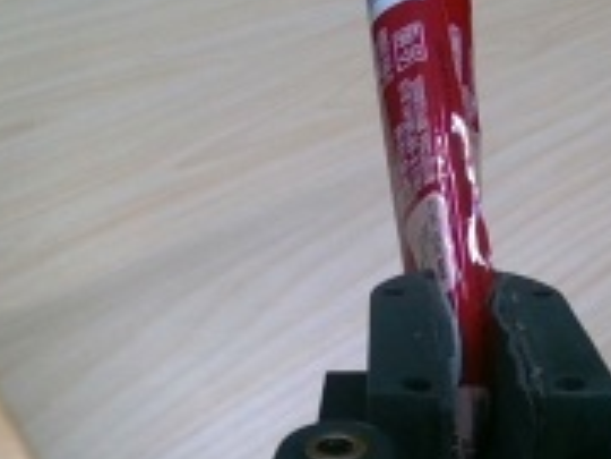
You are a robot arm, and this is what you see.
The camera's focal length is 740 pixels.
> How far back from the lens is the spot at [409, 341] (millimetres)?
Its depth is about 86 mm.
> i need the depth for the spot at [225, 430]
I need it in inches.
It's about 9.2 in away.
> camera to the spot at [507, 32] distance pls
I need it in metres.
Estimated at 0.386 m.
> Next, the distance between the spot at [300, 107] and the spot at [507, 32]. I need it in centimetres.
Around 12.6 cm.
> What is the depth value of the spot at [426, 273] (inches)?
Somewhere near 4.2 in.
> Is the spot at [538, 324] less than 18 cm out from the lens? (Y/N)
Y
